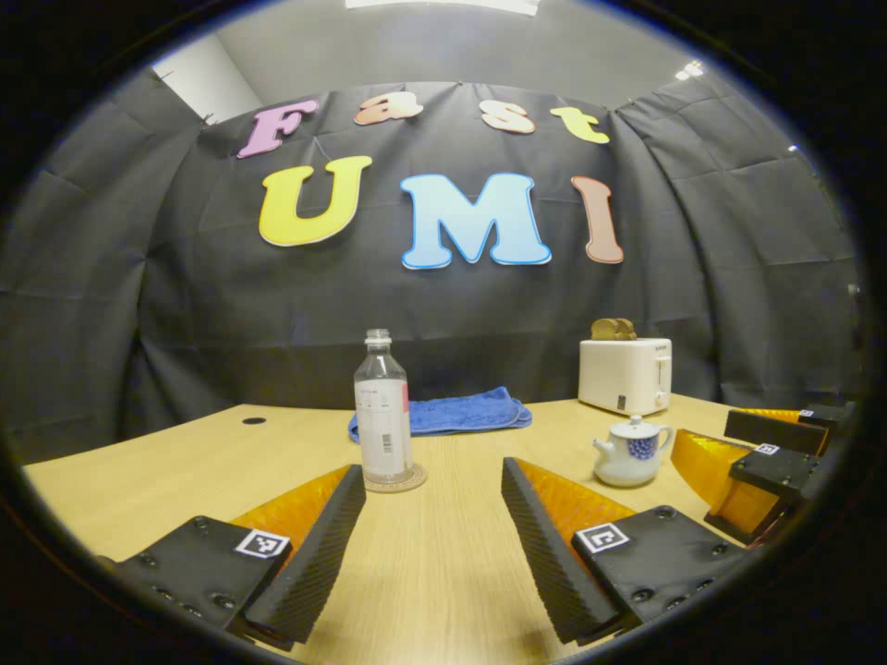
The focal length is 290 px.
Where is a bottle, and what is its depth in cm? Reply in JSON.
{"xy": [379, 380], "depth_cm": 33.1}
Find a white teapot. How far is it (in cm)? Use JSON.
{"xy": [625, 467], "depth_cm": 23.6}
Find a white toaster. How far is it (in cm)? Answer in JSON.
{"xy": [625, 368], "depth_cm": 48.7}
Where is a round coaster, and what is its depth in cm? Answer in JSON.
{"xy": [416, 478], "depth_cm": 34.1}
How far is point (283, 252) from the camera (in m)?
0.697
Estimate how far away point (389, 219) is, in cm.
70.3
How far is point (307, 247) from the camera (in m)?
0.699
